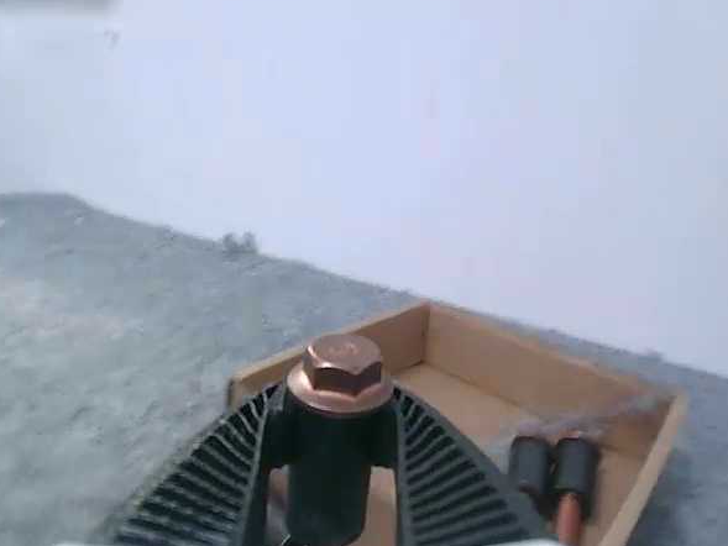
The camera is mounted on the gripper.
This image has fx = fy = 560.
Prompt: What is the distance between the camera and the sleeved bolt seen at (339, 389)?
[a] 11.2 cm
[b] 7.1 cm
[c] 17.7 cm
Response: a

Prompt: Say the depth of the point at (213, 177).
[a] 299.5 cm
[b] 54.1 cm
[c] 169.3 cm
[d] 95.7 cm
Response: b

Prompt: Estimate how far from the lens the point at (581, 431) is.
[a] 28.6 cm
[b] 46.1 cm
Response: a

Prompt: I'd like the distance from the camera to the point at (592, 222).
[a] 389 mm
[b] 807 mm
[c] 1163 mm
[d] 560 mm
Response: a

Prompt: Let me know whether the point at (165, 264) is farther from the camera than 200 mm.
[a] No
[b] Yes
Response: b

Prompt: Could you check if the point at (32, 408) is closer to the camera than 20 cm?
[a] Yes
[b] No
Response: b

